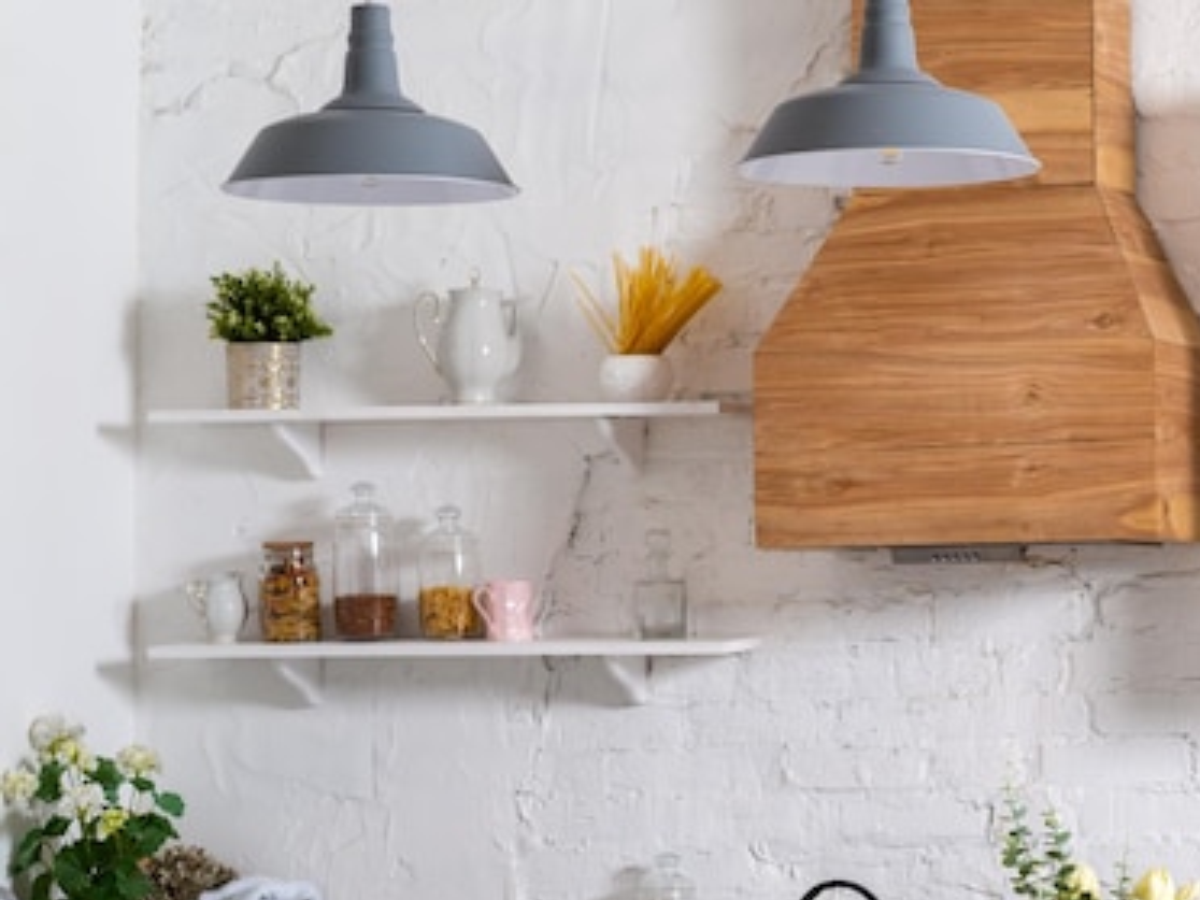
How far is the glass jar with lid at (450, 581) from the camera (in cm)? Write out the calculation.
Edges: (445, 504), (451, 640)
Actual size: about 24.9 cm
Apparent size = sqrt((451 - 445)^2 + (640 - 504)^2) = 136 px
Focal length: about 3220 px
Distance = focal length * actual size / apparent size = 3220 * 24.9 / 136 = 589.5 cm
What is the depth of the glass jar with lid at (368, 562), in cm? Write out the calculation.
Edges: (365, 483), (364, 641)
Actual size: about 28.9 cm
Apparent size = sqrt((365 - 364)^2 + (641 - 483)^2) = 158 px
Distance = focal length * actual size / apparent size = 3220 * 28.9 / 158 = 589.0 cm
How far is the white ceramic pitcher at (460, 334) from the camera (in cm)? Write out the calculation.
Edges: (470, 278), (470, 405)
Actual size: about 23.0 cm
Apparent size = 405 - 278 = 127 px
Distance = focal length * actual size / apparent size = 3220 * 23.0 / 127 = 583.1 cm
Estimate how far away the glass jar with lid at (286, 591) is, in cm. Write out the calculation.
Edges: (287, 540), (290, 642)
Actual size: about 18.8 cm
Apparent size = sqrt((290 - 287)^2 + (642 - 540)^2) = 102 px
Distance = focal length * actual size / apparent size = 3220 * 18.8 / 102 = 593.5 cm
